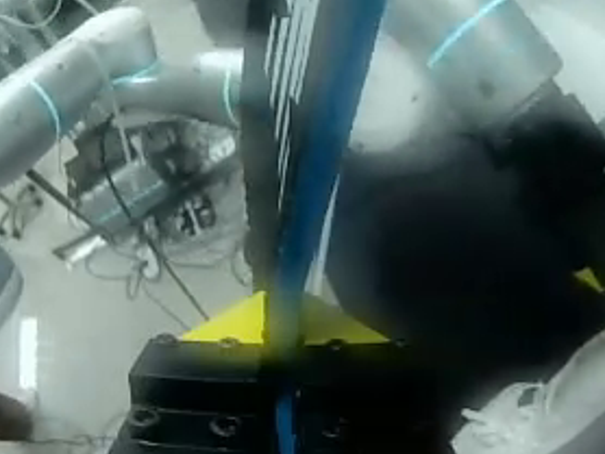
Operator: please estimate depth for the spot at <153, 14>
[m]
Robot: 3.6 metres.
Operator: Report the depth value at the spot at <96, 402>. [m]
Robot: 1.7 metres.
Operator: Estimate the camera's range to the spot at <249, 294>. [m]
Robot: 1.7 metres.
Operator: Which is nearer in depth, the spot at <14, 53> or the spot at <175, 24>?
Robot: The spot at <14, 53>.
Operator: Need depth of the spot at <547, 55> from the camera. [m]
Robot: 0.3 metres.
